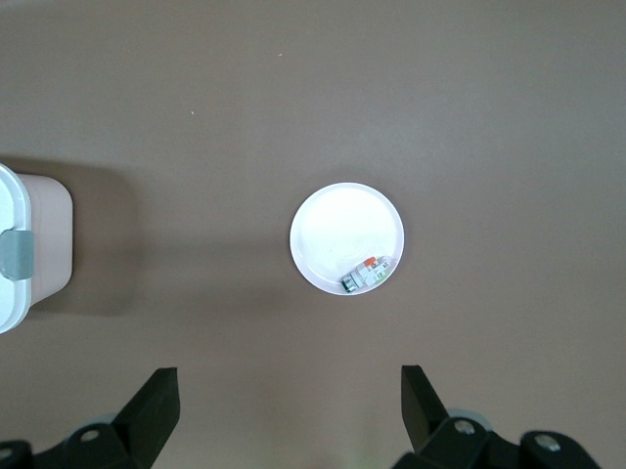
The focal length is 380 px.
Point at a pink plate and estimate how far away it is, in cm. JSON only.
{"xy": [337, 230], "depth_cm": 62.6}
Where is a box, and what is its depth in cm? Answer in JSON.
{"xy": [34, 244], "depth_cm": 50.3}
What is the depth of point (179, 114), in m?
0.609
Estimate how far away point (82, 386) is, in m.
0.675
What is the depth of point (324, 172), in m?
0.617
